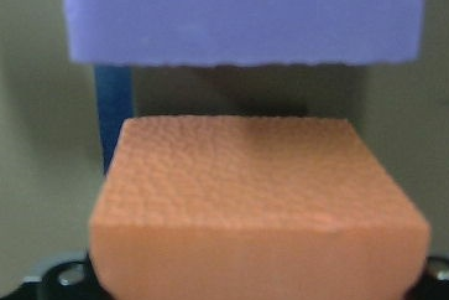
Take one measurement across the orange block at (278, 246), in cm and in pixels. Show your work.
True size ~ 6.0 cm
Opposite edges: (90, 246), (427, 246)
Size in pixels = 427 - 90 = 337 px
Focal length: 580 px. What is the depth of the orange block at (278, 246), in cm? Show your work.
Depth = focal length * true size / size in pixels = 580 * 6.0 / 337 = 10.3 cm
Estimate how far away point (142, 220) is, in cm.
10.3
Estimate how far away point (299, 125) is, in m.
0.148
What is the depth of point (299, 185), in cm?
11.7
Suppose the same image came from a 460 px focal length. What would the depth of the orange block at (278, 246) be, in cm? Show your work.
Depth = focal length * true size / size in pixels = 460 * 6.0 / 337 = 8.2 cm
